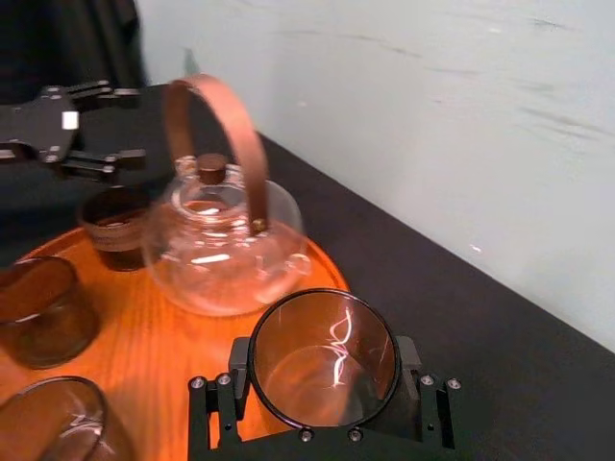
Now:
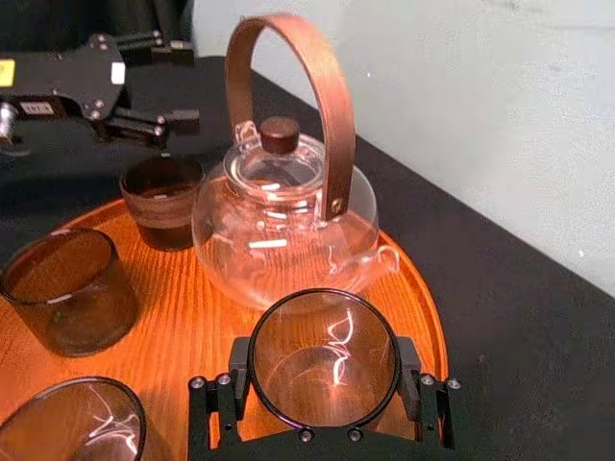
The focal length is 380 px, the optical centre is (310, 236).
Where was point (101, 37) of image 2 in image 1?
[53, 89]
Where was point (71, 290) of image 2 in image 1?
[37, 310]
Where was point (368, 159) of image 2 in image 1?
[304, 177]
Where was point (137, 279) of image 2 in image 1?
[97, 297]
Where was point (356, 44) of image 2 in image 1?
[288, 76]
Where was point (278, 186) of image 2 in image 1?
[214, 211]
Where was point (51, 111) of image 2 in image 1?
[12, 156]
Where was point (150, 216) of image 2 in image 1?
[105, 242]
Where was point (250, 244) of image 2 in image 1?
[194, 260]
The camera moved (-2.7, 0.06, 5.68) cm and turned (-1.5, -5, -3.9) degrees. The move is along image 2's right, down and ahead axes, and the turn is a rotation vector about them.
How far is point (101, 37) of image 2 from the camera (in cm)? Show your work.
Match in image 1: (53, 89)
Lens distortion: small
With the camera's turn undone = (53, 89) rotated by (1.5, 5, 3.9) degrees = (107, 70)
Disparity in y = 70 − 37 = 33 px
Pixels from centre = 70 − 236 = -166 px
Depth = (focal length × move down − pixels from centre × move ahead) ÷ disparity = (380 × 0.06 − (-166) × 5.68) ÷ 33 = (22.8 − (-942.88)) ÷ 33 = 965.68 ÷ 33 = 29.3 cm
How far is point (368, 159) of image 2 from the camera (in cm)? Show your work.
Match in image 1: (304, 177)
Lens distortion: small
With the camera's turn undone = (304, 177) rotated by (1.5, 5, 3.9) degrees = (342, 167)
Disparity in x = 342 − 368 = -26 px
Pixels from centre = 342 − 310 = 32 px
Depth = (focal length × move right − pixels from centre × move ahead) ÷ disparity = (380 × (-2.7) − 32 × 5.68) ÷ (-26) = (-1026 − 181.76) ÷ (-26) = -1207.76 ÷ (-26) = 46.5 cm
